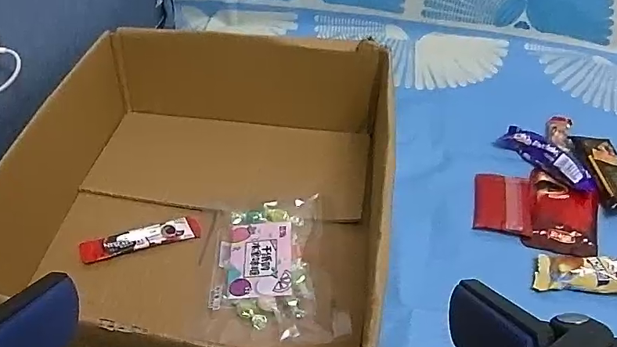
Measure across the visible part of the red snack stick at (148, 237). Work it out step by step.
Real span ~ 10.7 cm
Edge pixels: (79, 254), (200, 225)
Apparent span = sqrt((200 - 79)**2 + (254 - 225)**2) = 124 px
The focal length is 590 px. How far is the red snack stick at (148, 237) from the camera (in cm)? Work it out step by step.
Depth = focal length * real span / apparent span = 590 * 10.7 / 124 = 50.9 cm
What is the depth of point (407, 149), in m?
0.610
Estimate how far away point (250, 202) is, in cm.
51.7
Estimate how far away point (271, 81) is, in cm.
57.8
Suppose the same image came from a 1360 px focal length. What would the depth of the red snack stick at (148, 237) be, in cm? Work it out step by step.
Depth = focal length * real span / apparent span = 1360 * 10.7 / 124 = 117.4 cm
